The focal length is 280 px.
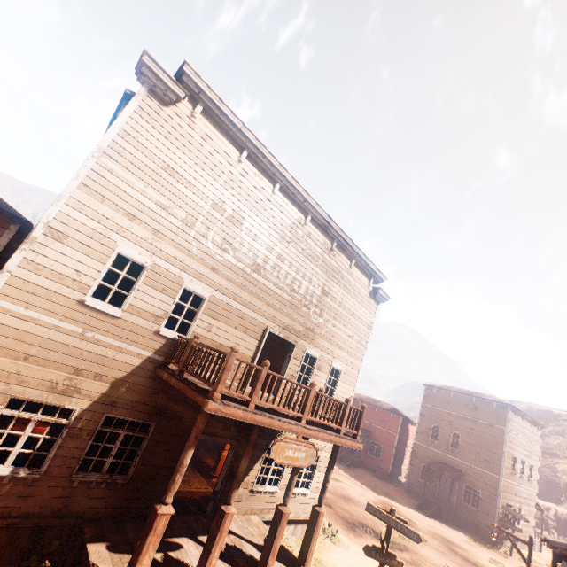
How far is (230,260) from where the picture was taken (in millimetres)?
9656

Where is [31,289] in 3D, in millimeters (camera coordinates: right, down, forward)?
(-5609, 128, 6309)

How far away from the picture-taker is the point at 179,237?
8500 mm

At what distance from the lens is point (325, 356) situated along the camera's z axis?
42.6 feet

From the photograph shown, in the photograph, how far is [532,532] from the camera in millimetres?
26266

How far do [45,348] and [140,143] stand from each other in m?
5.70

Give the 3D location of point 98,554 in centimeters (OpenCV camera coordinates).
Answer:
(-398, 584, 611)

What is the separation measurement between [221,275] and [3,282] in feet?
17.0

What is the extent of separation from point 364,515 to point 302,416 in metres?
16.2

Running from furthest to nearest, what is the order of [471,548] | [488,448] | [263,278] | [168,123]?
[488,448], [471,548], [263,278], [168,123]

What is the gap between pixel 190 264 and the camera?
8727 mm

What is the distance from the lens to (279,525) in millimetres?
7523

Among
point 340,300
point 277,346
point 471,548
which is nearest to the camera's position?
point 277,346

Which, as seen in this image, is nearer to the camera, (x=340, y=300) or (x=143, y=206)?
(x=143, y=206)

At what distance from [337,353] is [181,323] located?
8.06m

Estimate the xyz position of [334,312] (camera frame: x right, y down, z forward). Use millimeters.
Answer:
(2406, 1360, 13391)

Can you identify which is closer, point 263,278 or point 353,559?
point 263,278

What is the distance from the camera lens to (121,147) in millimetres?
7480

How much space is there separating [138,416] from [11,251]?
320 inches

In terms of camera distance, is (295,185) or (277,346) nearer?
(295,185)

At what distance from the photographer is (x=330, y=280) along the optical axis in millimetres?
13172

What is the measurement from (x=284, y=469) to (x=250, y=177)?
37.3ft

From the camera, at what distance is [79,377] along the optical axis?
22.7 feet
